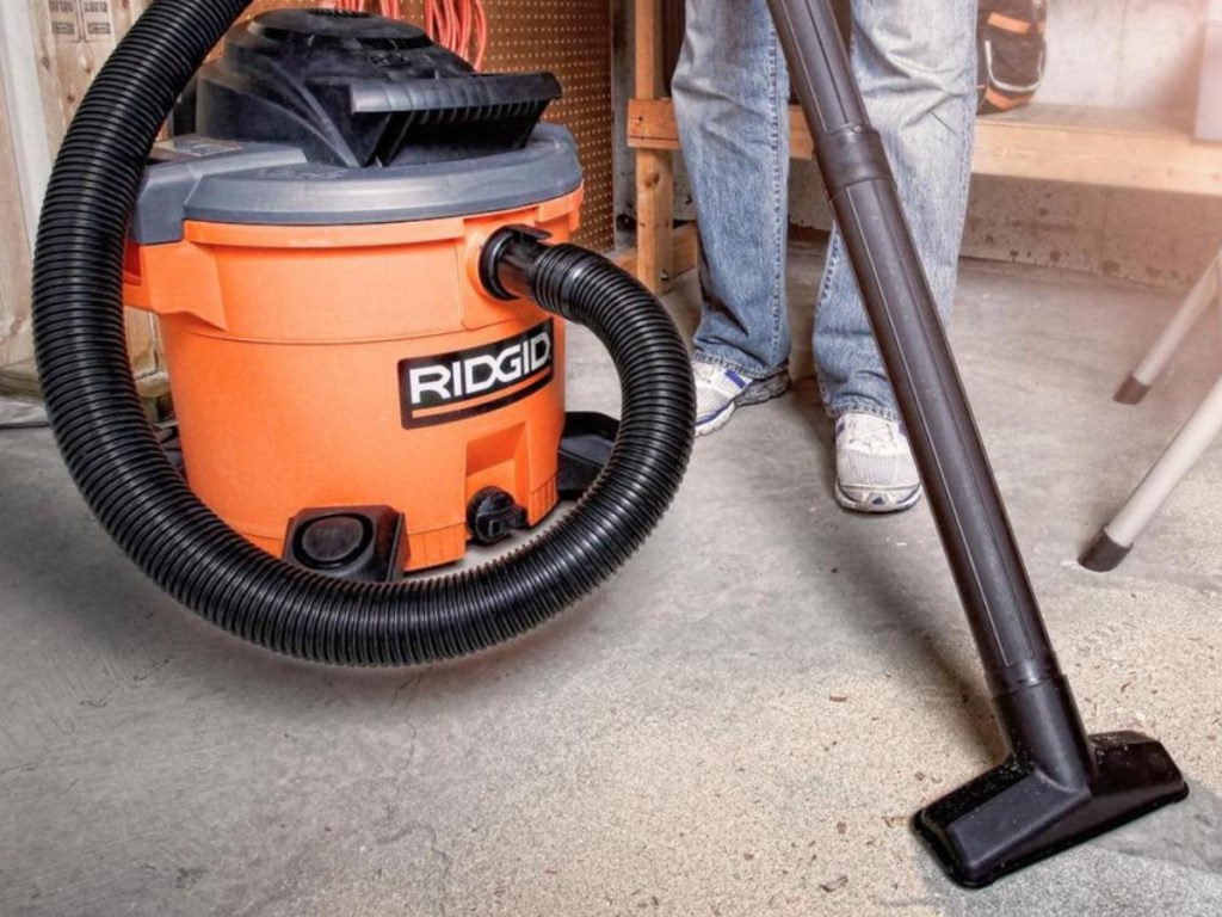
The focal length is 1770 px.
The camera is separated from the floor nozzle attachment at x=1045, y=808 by 5.2 feet.
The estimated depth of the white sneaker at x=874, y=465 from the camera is 7.1 feet.
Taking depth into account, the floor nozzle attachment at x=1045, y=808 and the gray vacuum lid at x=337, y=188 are 2.9 feet apart.
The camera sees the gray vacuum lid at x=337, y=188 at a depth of 5.7 feet.
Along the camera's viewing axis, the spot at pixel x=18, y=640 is 6.3 feet out.
